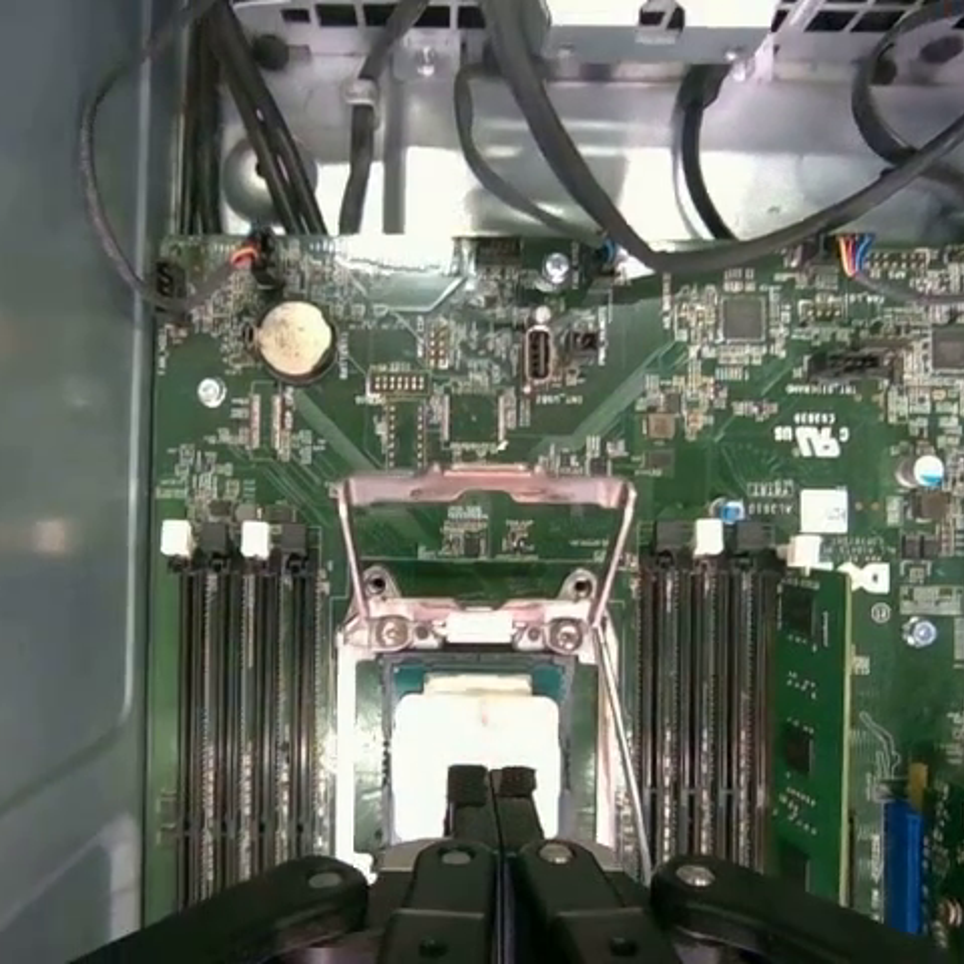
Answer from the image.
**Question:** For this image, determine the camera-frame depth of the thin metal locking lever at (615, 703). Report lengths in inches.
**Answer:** 8 inches.

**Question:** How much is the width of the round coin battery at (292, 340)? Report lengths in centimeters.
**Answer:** 2 centimeters.

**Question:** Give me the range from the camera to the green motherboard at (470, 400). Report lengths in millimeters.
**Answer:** 219 millimeters.

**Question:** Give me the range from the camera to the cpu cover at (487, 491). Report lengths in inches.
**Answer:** 9 inches.

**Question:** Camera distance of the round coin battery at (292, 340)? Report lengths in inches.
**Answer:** 8 inches.

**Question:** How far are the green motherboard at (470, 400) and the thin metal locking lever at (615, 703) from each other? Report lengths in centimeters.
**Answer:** 9 centimeters.

